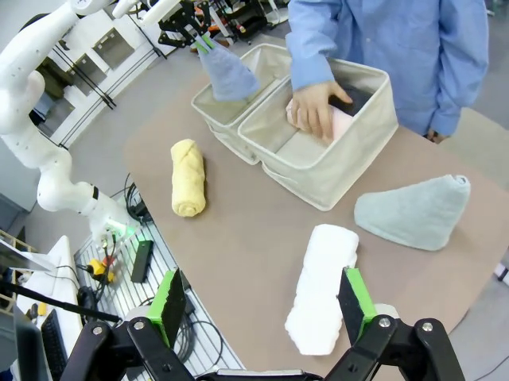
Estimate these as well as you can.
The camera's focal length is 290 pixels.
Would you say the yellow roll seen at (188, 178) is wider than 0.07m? Yes.
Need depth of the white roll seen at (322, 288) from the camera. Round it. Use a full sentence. The white roll seen at (322, 288) has a depth from the camera of 0.43m.
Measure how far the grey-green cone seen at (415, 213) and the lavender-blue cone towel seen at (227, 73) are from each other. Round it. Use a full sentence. The segment joining the grey-green cone seen at (415, 213) and the lavender-blue cone towel seen at (227, 73) has a length of 0.46m.
